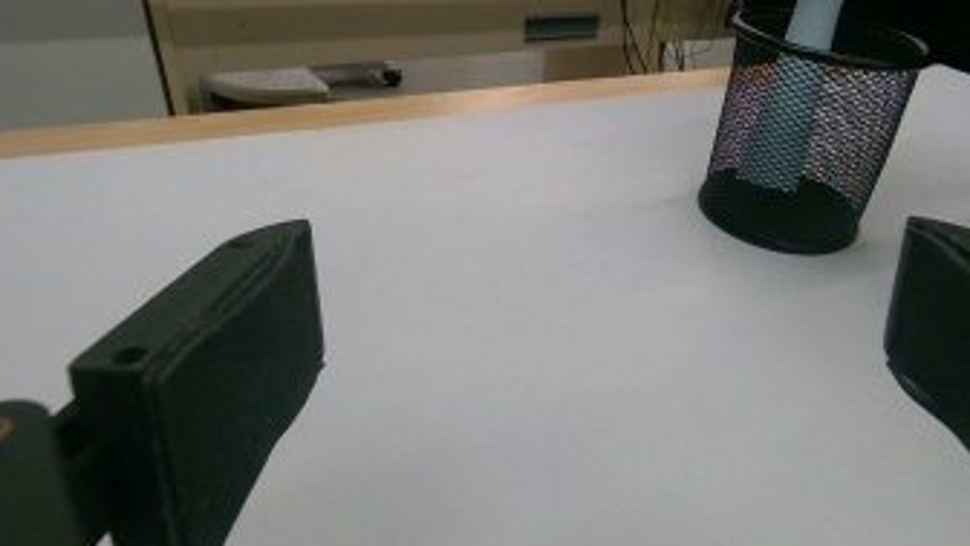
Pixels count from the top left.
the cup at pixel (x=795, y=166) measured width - 75mm.
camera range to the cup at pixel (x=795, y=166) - 285mm.
